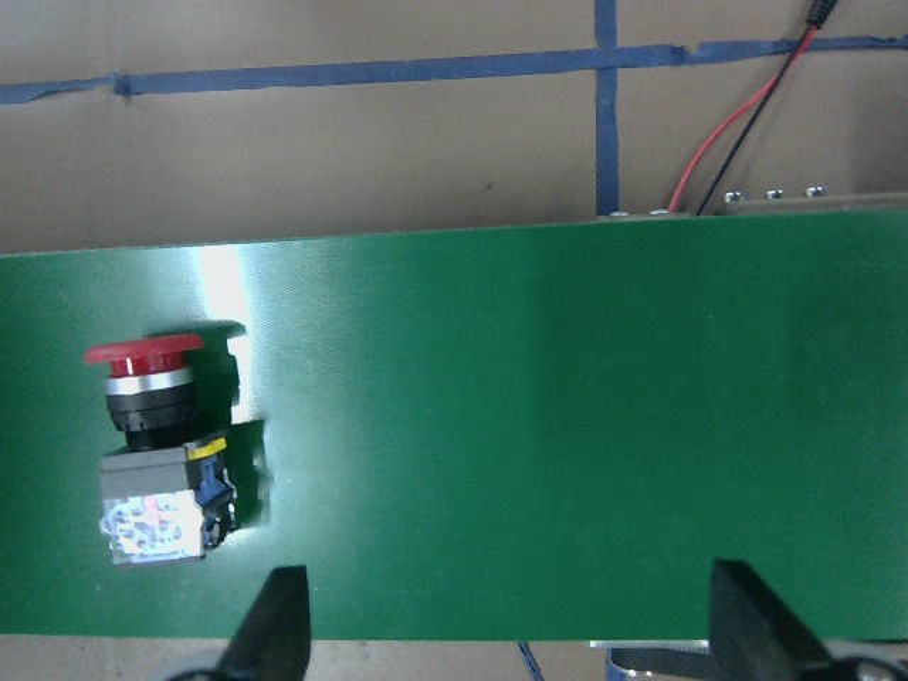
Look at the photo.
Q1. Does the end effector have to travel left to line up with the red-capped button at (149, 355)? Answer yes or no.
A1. yes

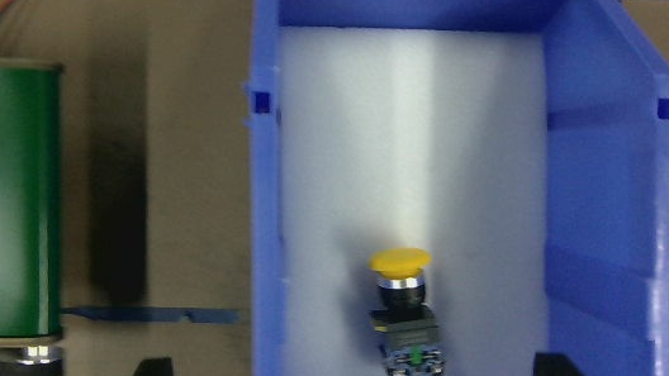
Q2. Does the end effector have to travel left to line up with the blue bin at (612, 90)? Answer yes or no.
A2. no

